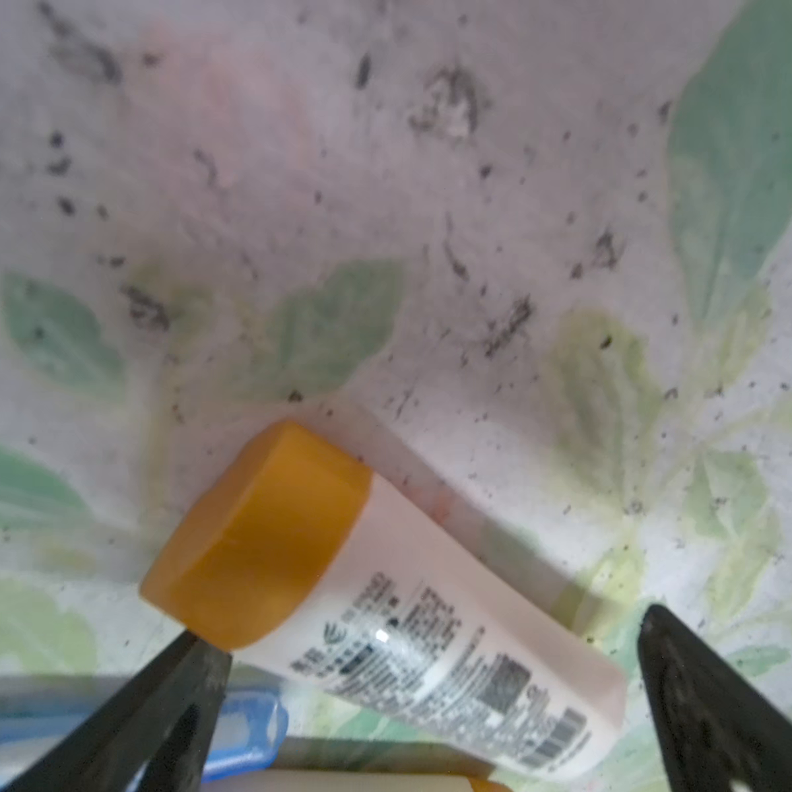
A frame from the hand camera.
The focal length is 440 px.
Q: How far must the end effector travel sideways and vertically to aim directly at the bottle located at (307, 570)? Give it in meters. No need to be exact.
A: 0.02 metres to the left / 0.03 metres up
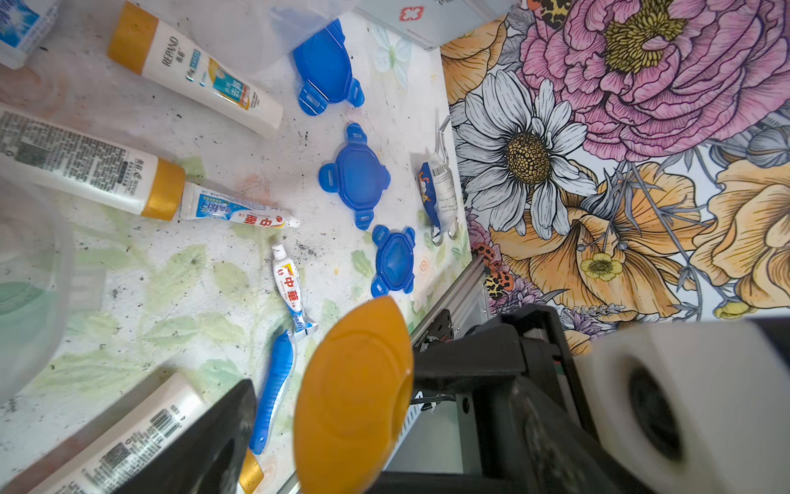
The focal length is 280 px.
Q: How far must the end effector travel sideways and vertically to aim directly at the bottle located at (64, 160)? Give it in meters. No need to be exact.
A: 0.19 metres to the left / 0.05 metres up
